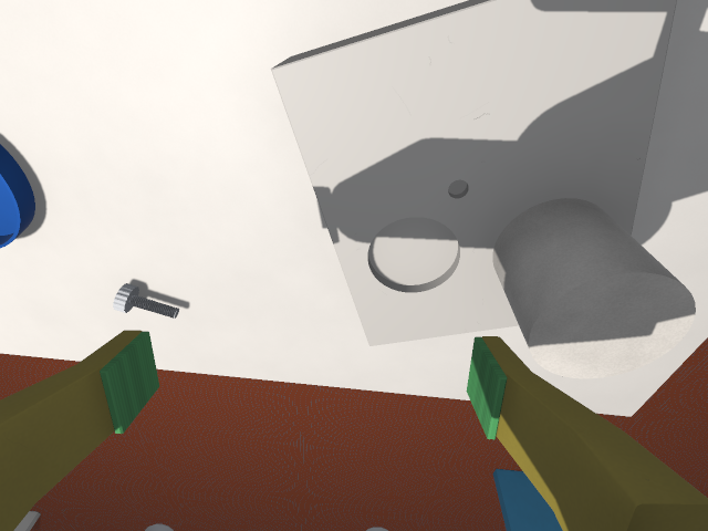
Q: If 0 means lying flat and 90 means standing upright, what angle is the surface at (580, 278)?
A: Approx. 89 degrees.
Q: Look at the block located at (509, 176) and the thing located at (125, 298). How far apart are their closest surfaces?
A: Approx. 0.131 m.
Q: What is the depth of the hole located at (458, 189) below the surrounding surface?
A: Approx. 0.004 m.
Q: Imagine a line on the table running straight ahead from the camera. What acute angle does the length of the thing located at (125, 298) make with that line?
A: Approx. 73 degrees.
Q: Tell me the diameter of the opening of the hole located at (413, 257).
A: Approx. 0.046 m.
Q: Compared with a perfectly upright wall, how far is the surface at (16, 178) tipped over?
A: Approx. 9 degrees.
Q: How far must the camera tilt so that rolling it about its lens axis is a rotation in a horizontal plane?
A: Approx. 36 degrees.
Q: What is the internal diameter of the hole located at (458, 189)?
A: Approx. 0.009 m.
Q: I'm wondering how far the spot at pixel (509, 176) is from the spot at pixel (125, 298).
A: Approx. 0.242 m.
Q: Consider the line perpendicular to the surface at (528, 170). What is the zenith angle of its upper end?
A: Approx. 0 degrees.
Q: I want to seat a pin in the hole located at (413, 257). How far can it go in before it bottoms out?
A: Approx. 0.006 m.
